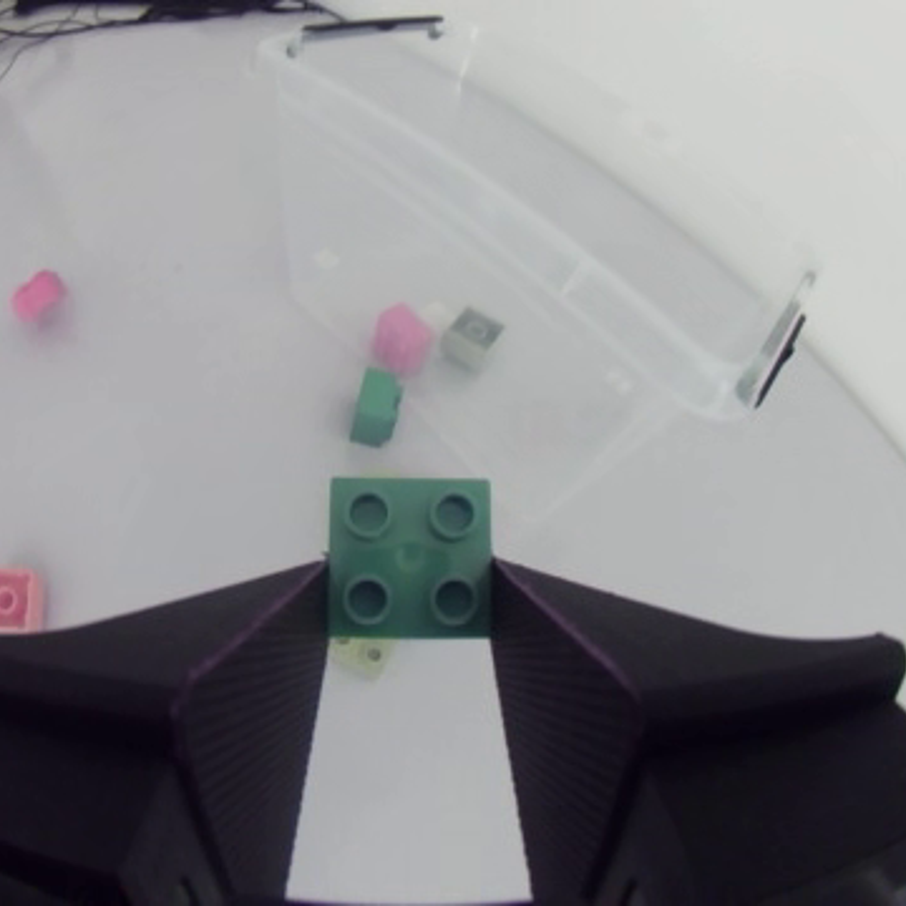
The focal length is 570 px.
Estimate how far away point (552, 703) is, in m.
0.064
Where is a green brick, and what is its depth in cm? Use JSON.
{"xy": [408, 524], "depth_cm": 10.5}
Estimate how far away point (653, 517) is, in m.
0.343
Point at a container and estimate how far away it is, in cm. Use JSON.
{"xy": [494, 192], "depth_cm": 18.8}
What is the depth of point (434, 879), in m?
0.205
